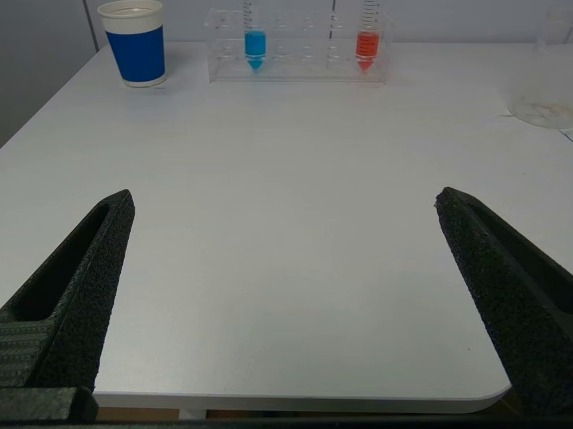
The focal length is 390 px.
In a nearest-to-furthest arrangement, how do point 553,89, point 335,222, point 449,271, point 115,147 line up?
point 449,271
point 335,222
point 115,147
point 553,89

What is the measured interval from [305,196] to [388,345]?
146 millimetres

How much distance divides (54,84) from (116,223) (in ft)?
2.656

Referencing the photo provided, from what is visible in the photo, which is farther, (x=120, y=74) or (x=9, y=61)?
(x=9, y=61)

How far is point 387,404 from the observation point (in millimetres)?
212

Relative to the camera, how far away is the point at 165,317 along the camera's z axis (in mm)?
241

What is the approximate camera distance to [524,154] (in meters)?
0.399

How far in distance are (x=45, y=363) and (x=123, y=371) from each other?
170 mm

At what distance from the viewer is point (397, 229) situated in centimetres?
30.9

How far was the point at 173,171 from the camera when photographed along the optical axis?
0.360 meters

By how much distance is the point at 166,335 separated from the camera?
0.231 m

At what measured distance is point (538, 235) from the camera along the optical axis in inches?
12.21

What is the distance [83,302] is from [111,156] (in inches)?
13.06

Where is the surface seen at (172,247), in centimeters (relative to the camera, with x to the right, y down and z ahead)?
(-8.6, 2.5, 28.6)

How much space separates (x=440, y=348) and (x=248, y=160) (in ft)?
0.764

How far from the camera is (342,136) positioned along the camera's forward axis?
0.416m

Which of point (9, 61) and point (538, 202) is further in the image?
point (9, 61)

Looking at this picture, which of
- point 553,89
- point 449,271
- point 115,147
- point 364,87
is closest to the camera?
point 449,271

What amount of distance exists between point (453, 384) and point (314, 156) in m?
0.234

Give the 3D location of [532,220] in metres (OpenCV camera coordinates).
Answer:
(0.198, 0.005, 0.323)

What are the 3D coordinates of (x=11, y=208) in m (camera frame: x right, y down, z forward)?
(-0.237, -0.005, 0.313)

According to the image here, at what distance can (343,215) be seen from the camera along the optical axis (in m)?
0.320
